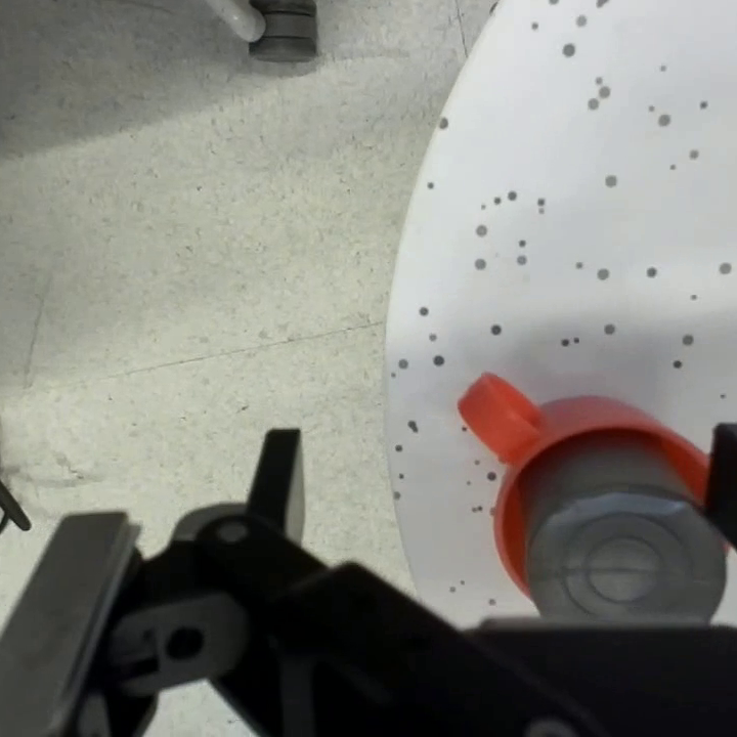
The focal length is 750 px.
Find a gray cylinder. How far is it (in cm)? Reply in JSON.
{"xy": [625, 546], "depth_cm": 15.6}
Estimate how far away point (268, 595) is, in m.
0.094
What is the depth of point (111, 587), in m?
0.097
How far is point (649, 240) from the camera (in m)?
0.204
